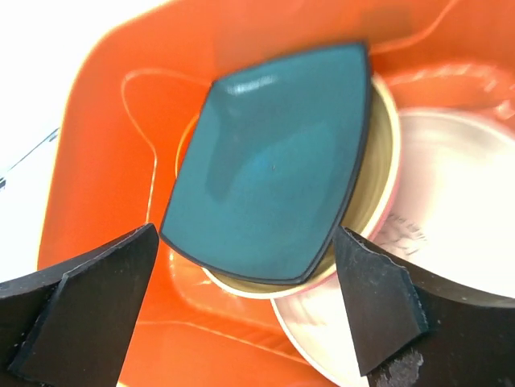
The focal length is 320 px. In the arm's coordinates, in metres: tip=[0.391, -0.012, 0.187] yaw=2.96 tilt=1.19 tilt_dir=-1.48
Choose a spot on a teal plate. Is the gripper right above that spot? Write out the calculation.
Teal plate: at (269, 161)
Spot straight below the gripper: (301, 242)
Error right in the image ≈ -0.034 m
Error up in the image ≈ 0.064 m
Image right, in the arm's axes = (cos(yaw), sin(yaw)) = (cos(2.96), sin(2.96)) = (-0.984, 0.181)
Image up, in the arm's axes = (-sin(yaw), cos(yaw)) = (-0.181, -0.984)
Move = error right × image right + error up × image up = -0.034 × (-0.984, 0.181) + 0.064 × (-0.181, -0.984) = (0.022, -0.069) m
Goal = tip + move = (0.391, -0.012) + (0.022, -0.069) = (0.413, -0.081) m
Distance to move = √(0.022² + (-0.069)²) = 0.072 m
Lined up (within 0.02 m)? 0.072 ≥ 0.02, so no
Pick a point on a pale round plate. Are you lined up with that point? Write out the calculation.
Pale round plate: at (459, 210)
Spot straight below the gripper: (301, 242)
Error right in the image ≈ 0.086 m
Error up in the image ≈ 0.024 m
Image right, in the arm's axes = (cos(yaw), sin(yaw)) = (cos(2.96), sin(2.96)) = (-0.984, 0.181)
Image up, in the arm's axes = (-sin(yaw), cos(yaw)) = (-0.181, -0.984)
Move = error right × image right + error up × image up = 0.086 × (-0.984, 0.181) + 0.024 × (-0.181, -0.984) = (-0.089, -0.008) m
Goal = tip + move = (0.391, -0.012) + (-0.089, -0.008) = (0.302, -0.020) m
Distance to move = √((-0.089)² + (-0.008)²) = 0.089 m
Lined up (within 0.02 m)? 0.089 ≥ 0.02, so no
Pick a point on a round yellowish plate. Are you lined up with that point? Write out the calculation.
Round yellowish plate: at (385, 154)
Spot straight below the gripper: (301, 242)
Error right in the image ≈ 0.051 m
Error up in the image ≈ 0.053 m
Image right, in the arm's axes = (cos(yaw), sin(yaw)) = (cos(2.96), sin(2.96)) = (-0.984, 0.181)
Image up, in the arm's axes = (-sin(yaw), cos(yaw)) = (-0.181, -0.984)
Move = error right × image right + error up × image up = 0.051 × (-0.984, 0.181) + 0.053 × (-0.181, -0.984) = (-0.060, -0.043) m
Goal = tip + move = (0.391, -0.012) + (-0.060, -0.043) = (0.331, -0.055) m
Distance to move = √((-0.060)² + (-0.043)²) = 0.074 m
Lined up (within 0.02 m)? 0.074 ≥ 0.02, so no
